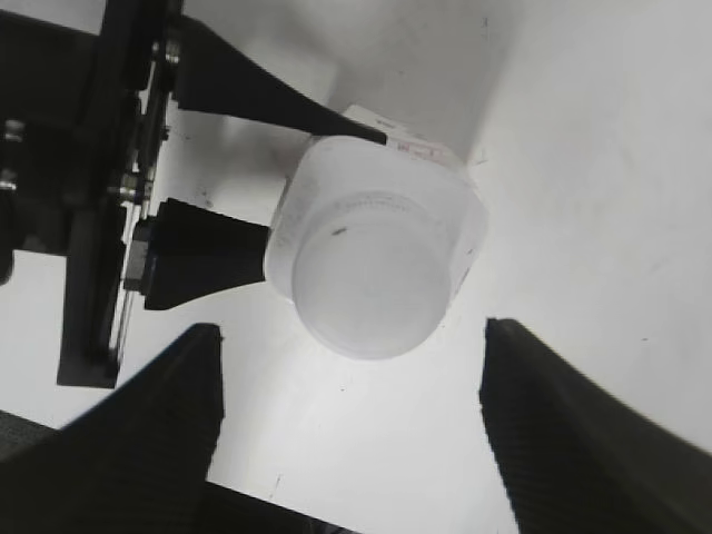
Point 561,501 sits 8.3 centimeters from the camera.
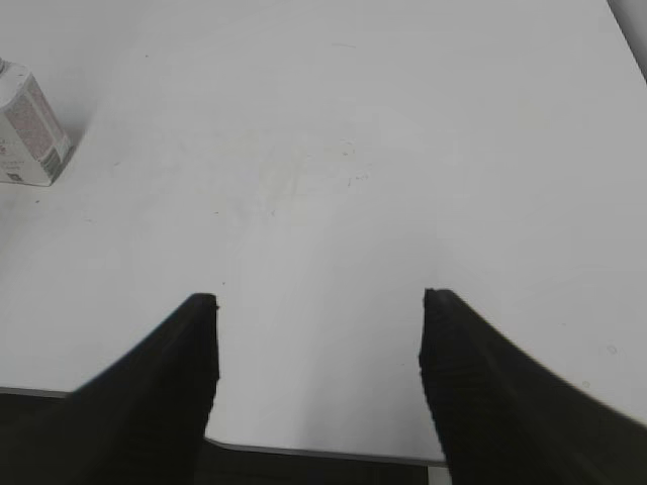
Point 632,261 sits 38.6 centimeters from the camera.
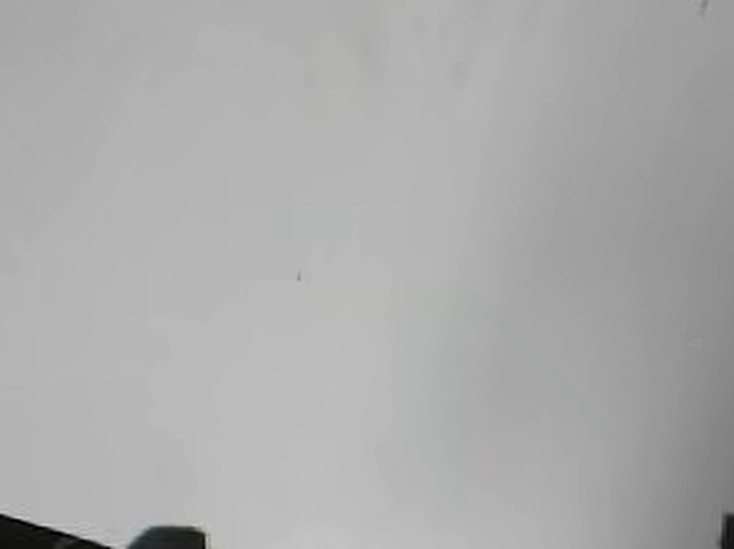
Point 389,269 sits 36.3 centimeters from the camera.
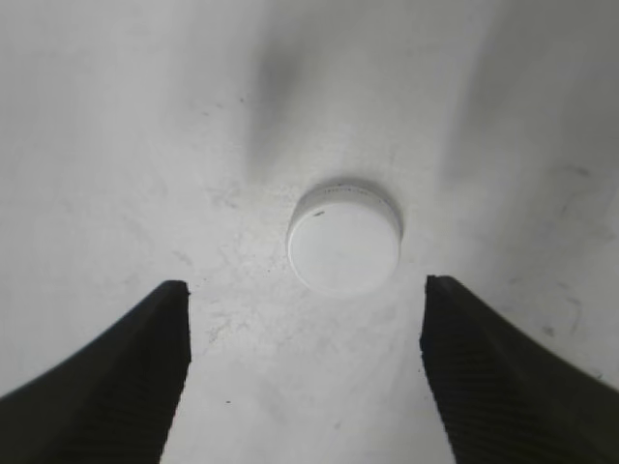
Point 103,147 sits 16.8 centimeters from the camera.
